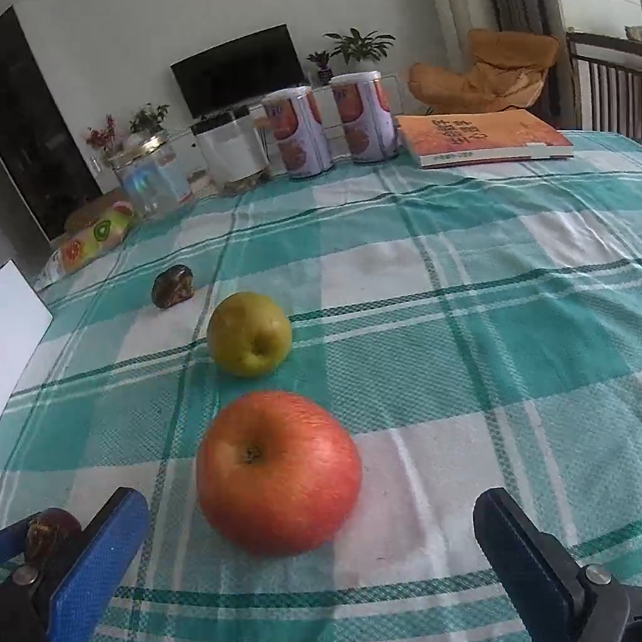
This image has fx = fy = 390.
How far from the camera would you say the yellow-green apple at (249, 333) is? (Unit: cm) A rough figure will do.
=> about 21 cm
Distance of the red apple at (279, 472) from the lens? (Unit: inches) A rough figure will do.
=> about 5 in
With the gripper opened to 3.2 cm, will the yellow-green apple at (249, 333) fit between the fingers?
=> no
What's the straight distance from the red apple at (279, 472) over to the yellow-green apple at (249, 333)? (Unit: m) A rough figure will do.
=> about 0.10 m
